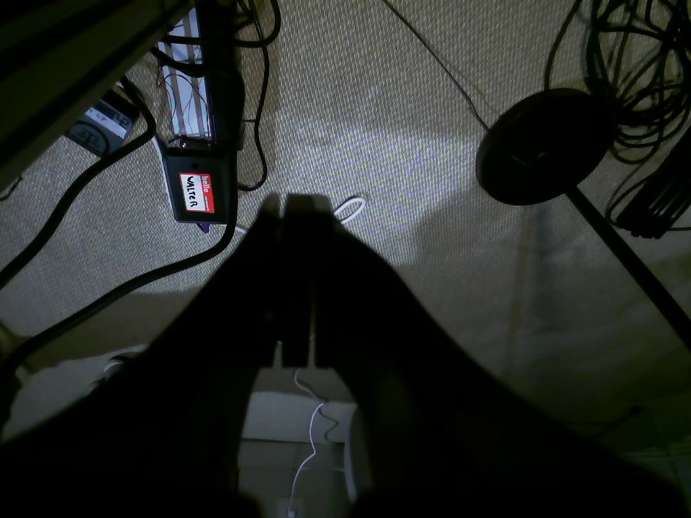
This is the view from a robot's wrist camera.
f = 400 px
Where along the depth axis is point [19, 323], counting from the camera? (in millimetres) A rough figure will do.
917 millimetres
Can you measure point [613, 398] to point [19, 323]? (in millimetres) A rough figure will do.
1840 millimetres
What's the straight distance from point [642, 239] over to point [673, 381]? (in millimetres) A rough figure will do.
752 millimetres
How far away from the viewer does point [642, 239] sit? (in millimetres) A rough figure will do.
932 millimetres
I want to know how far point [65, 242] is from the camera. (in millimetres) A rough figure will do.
770 millimetres
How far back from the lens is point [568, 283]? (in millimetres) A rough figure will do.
1017 millimetres
